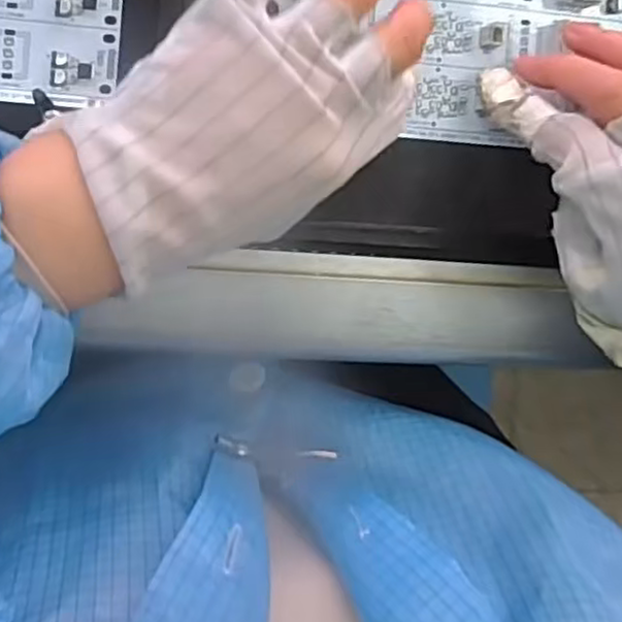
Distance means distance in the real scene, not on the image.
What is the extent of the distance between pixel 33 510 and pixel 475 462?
0.185 metres

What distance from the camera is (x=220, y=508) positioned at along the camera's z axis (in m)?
0.263

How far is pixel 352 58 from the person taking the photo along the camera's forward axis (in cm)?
23.3

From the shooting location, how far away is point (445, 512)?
1.043 feet

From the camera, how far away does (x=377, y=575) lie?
258mm

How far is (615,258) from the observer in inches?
11.39

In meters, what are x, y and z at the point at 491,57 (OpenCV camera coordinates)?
(0.083, -0.121, 0.328)

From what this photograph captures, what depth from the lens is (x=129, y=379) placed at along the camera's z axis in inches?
13.65

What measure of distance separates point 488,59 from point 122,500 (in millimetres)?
251

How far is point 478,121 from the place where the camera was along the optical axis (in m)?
0.332

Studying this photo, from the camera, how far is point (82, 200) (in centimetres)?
20.5

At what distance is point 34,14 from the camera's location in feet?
0.856

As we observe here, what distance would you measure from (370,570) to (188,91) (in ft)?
0.567

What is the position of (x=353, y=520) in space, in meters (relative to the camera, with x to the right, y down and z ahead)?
(0.012, 0.073, 0.279)

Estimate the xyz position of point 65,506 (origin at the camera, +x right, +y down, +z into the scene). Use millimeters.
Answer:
(-93, 71, 261)

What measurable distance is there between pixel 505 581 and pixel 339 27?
0.678 ft

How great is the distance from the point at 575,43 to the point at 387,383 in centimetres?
30.1
